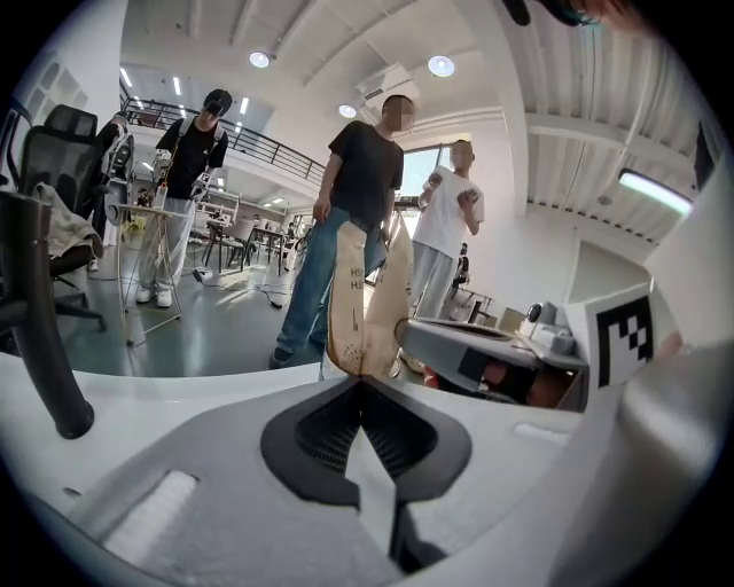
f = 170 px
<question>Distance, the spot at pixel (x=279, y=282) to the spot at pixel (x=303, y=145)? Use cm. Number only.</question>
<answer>487.8</answer>
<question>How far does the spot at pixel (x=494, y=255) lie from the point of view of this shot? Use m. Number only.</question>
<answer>2.604</answer>
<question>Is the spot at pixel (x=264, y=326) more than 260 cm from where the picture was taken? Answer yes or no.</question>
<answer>No</answer>
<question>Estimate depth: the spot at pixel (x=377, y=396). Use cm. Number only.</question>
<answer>8.9</answer>
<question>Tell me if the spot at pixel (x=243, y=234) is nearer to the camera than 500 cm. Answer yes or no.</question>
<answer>Yes</answer>
